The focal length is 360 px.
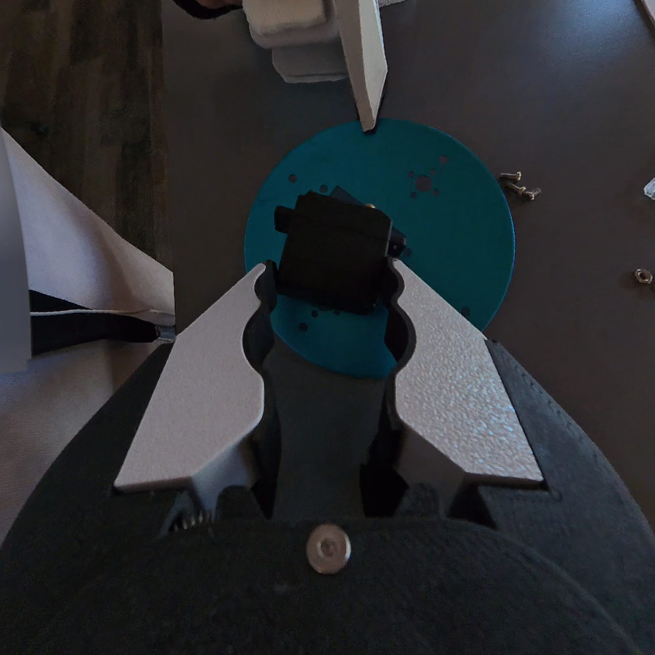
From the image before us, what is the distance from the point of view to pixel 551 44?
211 mm

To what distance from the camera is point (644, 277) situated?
6.49 inches

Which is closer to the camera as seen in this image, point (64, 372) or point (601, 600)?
point (601, 600)

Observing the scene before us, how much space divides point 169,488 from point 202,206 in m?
0.160

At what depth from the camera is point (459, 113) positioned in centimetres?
19.9

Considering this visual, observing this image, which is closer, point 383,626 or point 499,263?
point 383,626

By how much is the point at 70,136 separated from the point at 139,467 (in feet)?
7.351

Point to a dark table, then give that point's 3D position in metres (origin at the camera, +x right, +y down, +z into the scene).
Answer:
(511, 73), at (0.112, -0.155, 0.206)

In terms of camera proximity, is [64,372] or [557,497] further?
[64,372]

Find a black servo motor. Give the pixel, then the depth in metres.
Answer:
(335, 251), 0.137 metres

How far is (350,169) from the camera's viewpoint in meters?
0.166

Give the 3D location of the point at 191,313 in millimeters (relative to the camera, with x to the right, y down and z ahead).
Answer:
(-64, -8, 172)

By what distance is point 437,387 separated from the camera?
0.081 m

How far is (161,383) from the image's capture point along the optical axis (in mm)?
84

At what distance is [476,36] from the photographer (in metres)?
0.216

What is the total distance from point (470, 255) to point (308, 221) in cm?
7.4

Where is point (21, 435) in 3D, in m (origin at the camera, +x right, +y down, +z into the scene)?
(-0.107, 0.037, 0.134)

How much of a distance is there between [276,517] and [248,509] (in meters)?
0.096

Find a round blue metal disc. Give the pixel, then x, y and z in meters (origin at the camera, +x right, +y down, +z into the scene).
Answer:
[440, 237], at (0.051, -0.041, 0.159)

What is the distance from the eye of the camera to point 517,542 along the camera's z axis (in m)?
0.053
